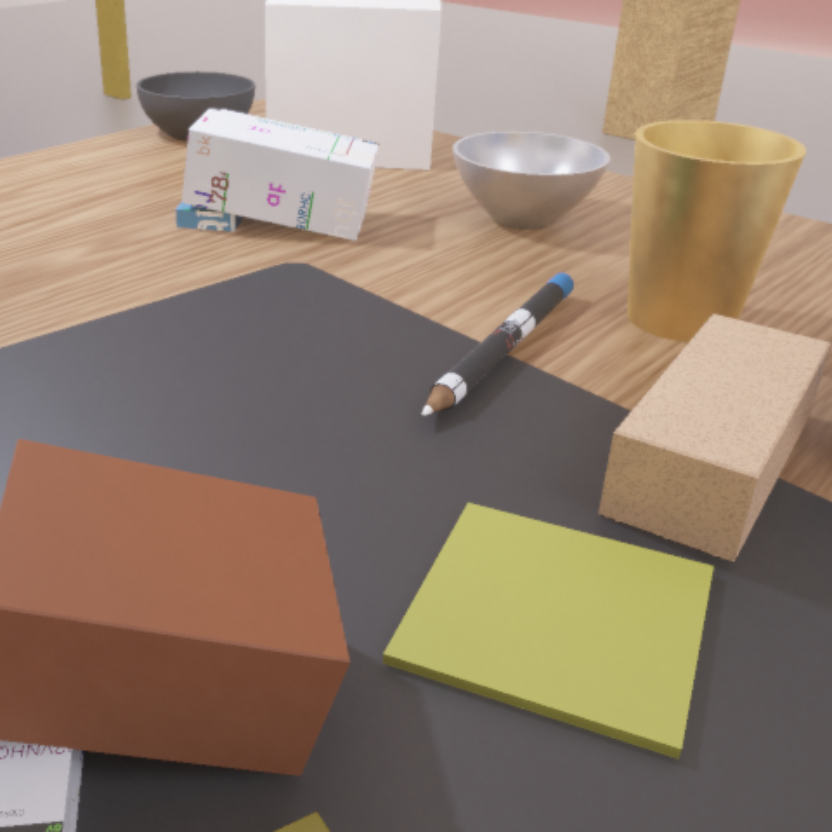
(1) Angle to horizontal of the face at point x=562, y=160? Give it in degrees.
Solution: 63
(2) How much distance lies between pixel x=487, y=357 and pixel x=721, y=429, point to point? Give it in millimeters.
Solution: 111
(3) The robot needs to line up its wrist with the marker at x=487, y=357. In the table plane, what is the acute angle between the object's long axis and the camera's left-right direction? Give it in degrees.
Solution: 63
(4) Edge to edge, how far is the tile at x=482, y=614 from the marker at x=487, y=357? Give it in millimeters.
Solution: 53
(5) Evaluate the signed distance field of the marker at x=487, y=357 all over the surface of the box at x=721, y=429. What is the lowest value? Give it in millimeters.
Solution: 69
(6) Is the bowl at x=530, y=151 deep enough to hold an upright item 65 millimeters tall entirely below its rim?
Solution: no
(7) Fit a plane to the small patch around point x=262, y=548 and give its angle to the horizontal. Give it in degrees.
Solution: 17
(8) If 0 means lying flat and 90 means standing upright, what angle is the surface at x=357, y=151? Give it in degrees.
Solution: 9
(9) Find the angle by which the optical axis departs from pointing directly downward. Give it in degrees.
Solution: 60
